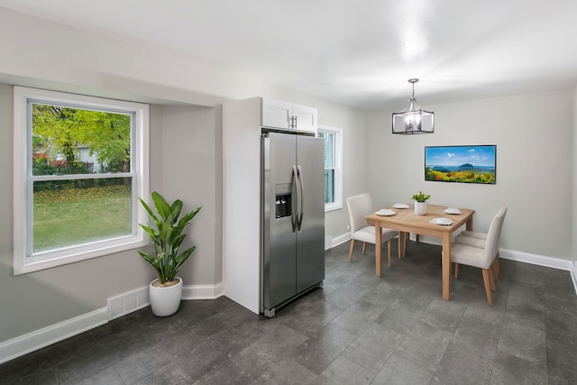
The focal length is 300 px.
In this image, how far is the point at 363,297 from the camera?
3.28 metres

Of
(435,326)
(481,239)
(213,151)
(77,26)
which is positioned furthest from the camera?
(481,239)

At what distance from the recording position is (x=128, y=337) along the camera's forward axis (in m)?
2.55

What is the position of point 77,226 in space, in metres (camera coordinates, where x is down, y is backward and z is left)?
(0.32, -2.74, 1.95)

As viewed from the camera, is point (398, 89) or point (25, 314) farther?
point (398, 89)

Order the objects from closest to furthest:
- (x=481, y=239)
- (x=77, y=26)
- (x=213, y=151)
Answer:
(x=77, y=26) < (x=213, y=151) < (x=481, y=239)

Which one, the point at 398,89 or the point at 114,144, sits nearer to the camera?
the point at 114,144

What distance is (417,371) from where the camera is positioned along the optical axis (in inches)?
83.9

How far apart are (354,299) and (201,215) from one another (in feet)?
6.30

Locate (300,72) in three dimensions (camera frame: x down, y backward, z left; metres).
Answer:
(-1.37, -3.38, -0.14)

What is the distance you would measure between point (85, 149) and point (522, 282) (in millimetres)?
5113

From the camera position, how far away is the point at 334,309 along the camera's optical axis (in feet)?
9.91

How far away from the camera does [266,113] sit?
2.88 m

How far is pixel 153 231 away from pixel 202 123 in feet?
3.99

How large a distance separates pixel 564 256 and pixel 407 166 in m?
2.55

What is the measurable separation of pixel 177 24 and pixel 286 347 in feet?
8.73

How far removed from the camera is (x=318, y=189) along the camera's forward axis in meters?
3.42

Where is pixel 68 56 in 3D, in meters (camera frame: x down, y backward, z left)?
(-1.02, -2.22, 1.65)

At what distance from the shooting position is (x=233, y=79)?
3.37 m

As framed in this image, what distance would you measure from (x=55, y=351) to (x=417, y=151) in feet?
18.2

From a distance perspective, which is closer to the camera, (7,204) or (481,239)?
(7,204)

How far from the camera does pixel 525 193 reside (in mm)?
4402

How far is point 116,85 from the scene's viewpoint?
2463 millimetres
